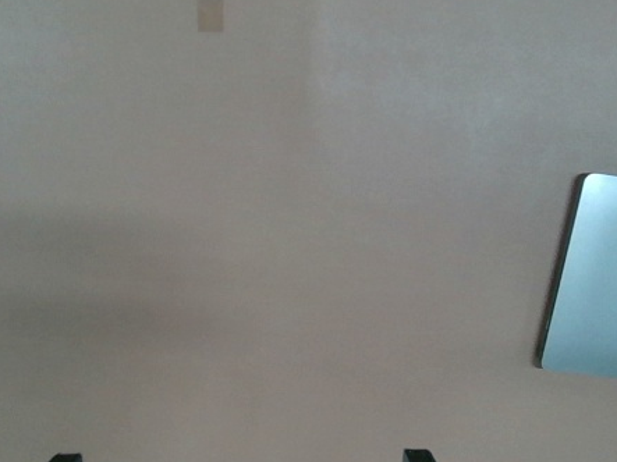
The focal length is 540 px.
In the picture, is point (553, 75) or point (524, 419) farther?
point (524, 419)

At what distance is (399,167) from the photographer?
543 mm

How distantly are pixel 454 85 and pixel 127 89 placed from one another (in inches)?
12.35

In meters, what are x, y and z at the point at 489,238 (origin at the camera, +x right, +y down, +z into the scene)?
(0.184, 0.008, 0.561)

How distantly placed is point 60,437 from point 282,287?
0.969 ft

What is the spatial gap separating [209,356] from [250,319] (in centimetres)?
6.0

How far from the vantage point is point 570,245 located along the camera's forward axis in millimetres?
563

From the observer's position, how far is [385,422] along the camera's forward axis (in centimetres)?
58.6

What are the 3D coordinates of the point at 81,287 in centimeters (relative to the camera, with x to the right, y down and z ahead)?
(-23.3, 5.8, 53.9)

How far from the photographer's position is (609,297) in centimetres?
57.4

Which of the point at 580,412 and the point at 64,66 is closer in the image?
the point at 64,66

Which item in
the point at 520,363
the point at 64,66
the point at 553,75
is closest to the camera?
the point at 64,66

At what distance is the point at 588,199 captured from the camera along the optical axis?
1.826 feet

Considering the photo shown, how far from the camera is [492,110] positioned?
21.27 inches

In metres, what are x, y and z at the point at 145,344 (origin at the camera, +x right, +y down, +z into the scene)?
(-0.171, 0.119, 0.553)

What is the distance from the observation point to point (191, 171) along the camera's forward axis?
0.53 m

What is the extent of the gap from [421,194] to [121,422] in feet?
1.31

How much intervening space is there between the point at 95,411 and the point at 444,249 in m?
0.41

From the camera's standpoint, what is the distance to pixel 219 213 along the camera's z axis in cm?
53.7

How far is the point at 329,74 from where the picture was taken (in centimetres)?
52.3

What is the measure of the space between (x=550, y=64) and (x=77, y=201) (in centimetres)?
48.0

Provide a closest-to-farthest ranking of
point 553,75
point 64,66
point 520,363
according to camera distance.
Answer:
point 64,66 < point 553,75 < point 520,363

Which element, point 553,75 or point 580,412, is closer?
point 553,75
